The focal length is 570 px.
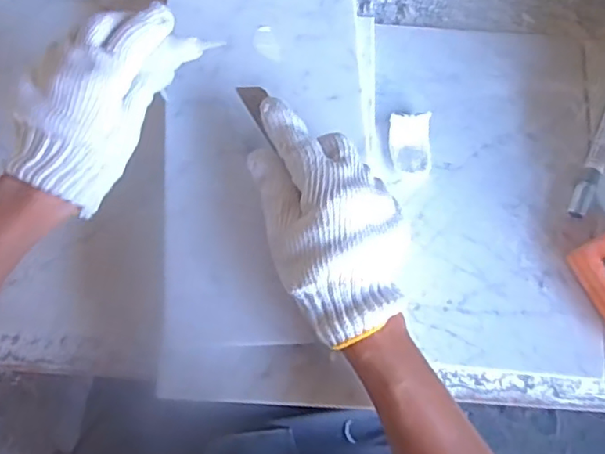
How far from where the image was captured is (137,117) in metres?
0.378

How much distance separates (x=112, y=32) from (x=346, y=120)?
18.0 cm

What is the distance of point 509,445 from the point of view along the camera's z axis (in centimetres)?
116.9

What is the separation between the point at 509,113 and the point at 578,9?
144 millimetres

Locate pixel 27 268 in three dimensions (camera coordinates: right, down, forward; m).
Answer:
(-0.231, 0.034, 0.470)

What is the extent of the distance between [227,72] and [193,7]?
6.4 cm

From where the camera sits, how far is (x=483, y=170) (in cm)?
50.9

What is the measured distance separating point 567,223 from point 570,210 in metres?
0.014

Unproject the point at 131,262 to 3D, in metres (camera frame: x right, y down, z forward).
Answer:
(-0.145, 0.029, 0.479)

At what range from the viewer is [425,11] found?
0.549 m

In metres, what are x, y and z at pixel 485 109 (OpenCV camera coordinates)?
(0.164, -0.107, 0.517)

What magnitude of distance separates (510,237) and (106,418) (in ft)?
1.333

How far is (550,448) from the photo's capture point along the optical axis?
1194 mm

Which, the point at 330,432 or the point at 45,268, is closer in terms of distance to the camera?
the point at 45,268

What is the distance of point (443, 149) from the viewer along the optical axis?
0.511 m

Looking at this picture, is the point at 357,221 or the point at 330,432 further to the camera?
the point at 330,432

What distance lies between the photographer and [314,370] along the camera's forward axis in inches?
16.30

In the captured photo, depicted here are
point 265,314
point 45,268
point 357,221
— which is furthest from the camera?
point 45,268

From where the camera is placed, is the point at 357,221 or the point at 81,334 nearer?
the point at 357,221

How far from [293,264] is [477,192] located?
22.4 centimetres

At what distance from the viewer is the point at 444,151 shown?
51.0 cm

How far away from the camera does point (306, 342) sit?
1.319 feet

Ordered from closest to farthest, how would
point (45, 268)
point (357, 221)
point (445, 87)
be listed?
1. point (357, 221)
2. point (45, 268)
3. point (445, 87)
